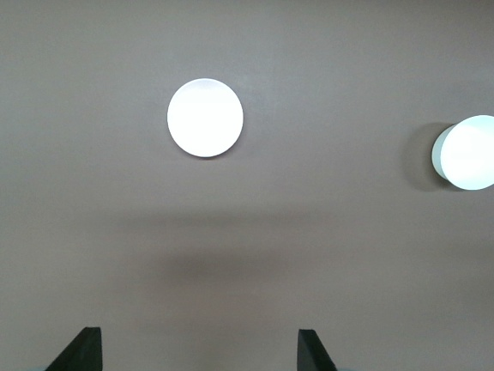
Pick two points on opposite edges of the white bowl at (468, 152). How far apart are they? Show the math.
Real span ≈ 11.4 cm
Edges: (462, 121), (462, 189)
Span in pixels = 189 − 121 = 68 px
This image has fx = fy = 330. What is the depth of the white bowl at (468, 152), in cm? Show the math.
Distance = focal length × real span ÷ span in pixels = 330 × 11.4 ÷ 68 = 55.3 cm
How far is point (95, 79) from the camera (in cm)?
55.4
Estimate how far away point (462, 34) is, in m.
0.531
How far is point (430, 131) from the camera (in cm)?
56.5
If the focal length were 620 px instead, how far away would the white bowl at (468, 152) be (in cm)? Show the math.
Distance = focal length × real span ÷ span in pixels = 620 × 11.4 ÷ 68 = 103.9 cm
